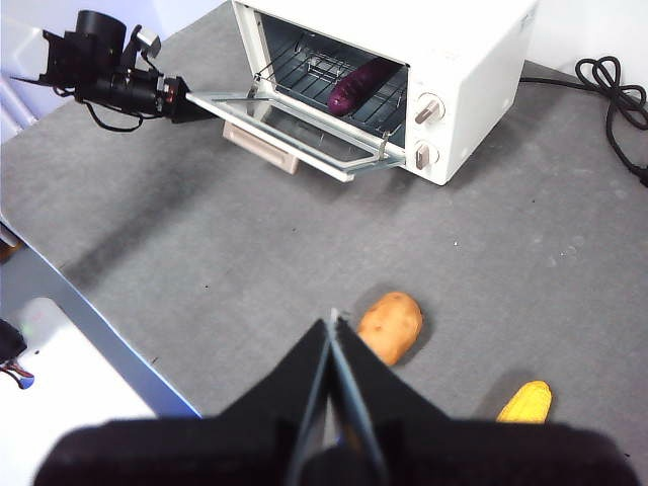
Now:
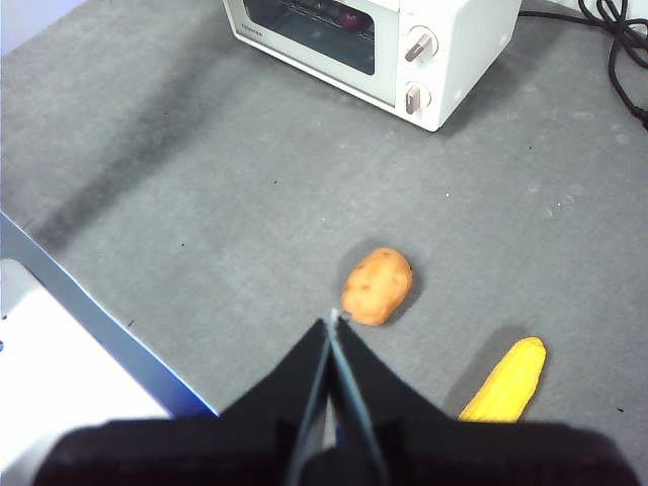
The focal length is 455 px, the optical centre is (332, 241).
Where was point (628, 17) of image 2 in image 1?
[622, 83]
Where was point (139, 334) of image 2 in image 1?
[162, 371]
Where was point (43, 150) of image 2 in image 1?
[80, 197]
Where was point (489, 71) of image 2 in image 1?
[493, 131]
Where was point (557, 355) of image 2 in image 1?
[563, 399]
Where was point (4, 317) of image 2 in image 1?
[36, 352]
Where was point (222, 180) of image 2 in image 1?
[244, 227]
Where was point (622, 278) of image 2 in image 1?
[624, 326]
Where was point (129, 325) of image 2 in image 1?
[153, 362]
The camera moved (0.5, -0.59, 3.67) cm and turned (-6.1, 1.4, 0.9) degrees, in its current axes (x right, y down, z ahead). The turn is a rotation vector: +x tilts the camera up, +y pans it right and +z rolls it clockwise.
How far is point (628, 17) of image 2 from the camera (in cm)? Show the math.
Match in image 1: (622, 83)
Lens distortion: small
Without the rotation = (622, 83) rotated by (6.1, -1.4, -0.9) degrees = (616, 25)
Disparity in x = 616 − 628 = -12 px
Pixels from centre = 616 − 332 = 284 px
Depth = (focal length × move right − pixels from centre × move ahead) ÷ disparity = (455 × 0.5 − 284 × 3.67) ÷ (-12) = (227.5 − 1042.28) ÷ (-12) = -814.78 ÷ (-12) = 67.9 cm
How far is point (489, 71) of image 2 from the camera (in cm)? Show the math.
Match in image 1: (493, 131)
Lens distortion: small
Without the rotation = (493, 131) rotated by (6.1, -1.4, -0.9) degrees = (483, 77)
Disparity in x = 483 − 489 = -6 px, too small to triangulate
Depth ≈ 67.1 cm
